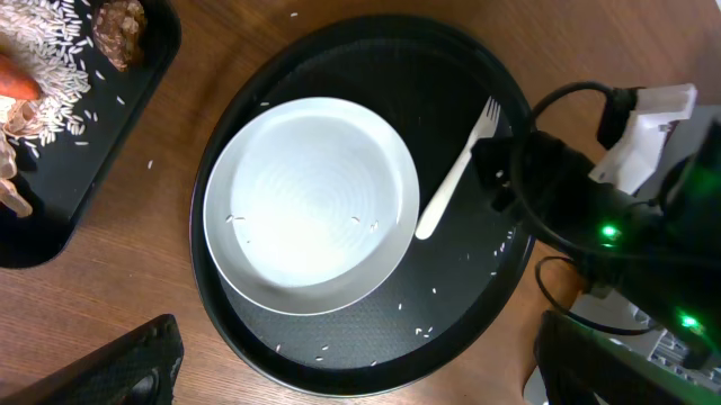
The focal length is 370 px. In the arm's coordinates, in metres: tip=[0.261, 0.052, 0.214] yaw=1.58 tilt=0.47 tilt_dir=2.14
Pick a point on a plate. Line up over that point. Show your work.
Plate: at (311, 201)
Spot straight below the gripper: (252, 189)
Gap right in the image ≈ 0.049 m
Gap up in the image ≈ -0.014 m
Image right, in the arm's axes = (cos(yaw), sin(yaw)) = (cos(1.58), sin(1.58)) = (-0.009, 1.000)
Image up, in the arm's axes = (-sin(yaw), cos(yaw)) = (-1.000, -0.009)
Move = gap right * image right + gap up * image up = 0.049 * (-0.009, 1.000) + (-0.014) * (-1.000, -0.009) = (0.014, 0.049) m
New position = tip + move = (0.261, 0.052) + (0.014, 0.049) = (0.275, 0.101) m
Length of the move = sqrt(0.014^2 + 0.049^2) = 0.051 m
Lined up before the move (within 0.02 m)? 0.051 >= 0.02, so no
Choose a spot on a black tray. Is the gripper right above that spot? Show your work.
Black tray: at (59, 179)
Spot straight below the gripper: (252, 189)
Gap right in the image ≈ -0.127 m
Gap up in the image ≈ 0.015 m
Image right, in the arm's axes = (cos(yaw), sin(yaw)) = (cos(1.58), sin(1.58)) = (-0.009, 1.000)
Image up, in the arm's axes = (-sin(yaw), cos(yaw)) = (-1.000, -0.009)
Move = gap right * image right + gap up * image up = -0.127 * (-0.009, 1.000) + 0.015 * (-1.000, -0.009) = (-0.014, -0.127) m
New position = tip + move = (0.261, 0.052) + (-0.014, -0.127) = (0.247, -0.075) m
Length of the move = sqrt((-0.014)^2 + (-0.127)^2) = 0.128 m
Lined up (within 0.02 m)? 0.128 >= 0.02, so no
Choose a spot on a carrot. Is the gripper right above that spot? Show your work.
Carrot: at (18, 84)
Spot straight below the gripper: (252, 189)
Gap right in the image ≈ -0.134 m
Gap up in the image ≈ 0.074 m
Image right, in the arm's axes = (cos(yaw), sin(yaw)) = (cos(1.58), sin(1.58)) = (-0.009, 1.000)
Image up, in the arm's axes = (-sin(yaw), cos(yaw)) = (-1.000, -0.009)
Move = gap right * image right + gap up * image up = -0.134 * (-0.009, 1.000) + 0.074 * (-1.000, -0.009) = (-0.073, -0.135) m
New position = tip + move = (0.261, 0.052) + (-0.073, -0.135) = (0.188, -0.083) m
Length of the move = sqrt((-0.073)^2 + (-0.135)^2) = 0.153 m
Lined up (within 0.02 m)? 0.153 >= 0.02, so no
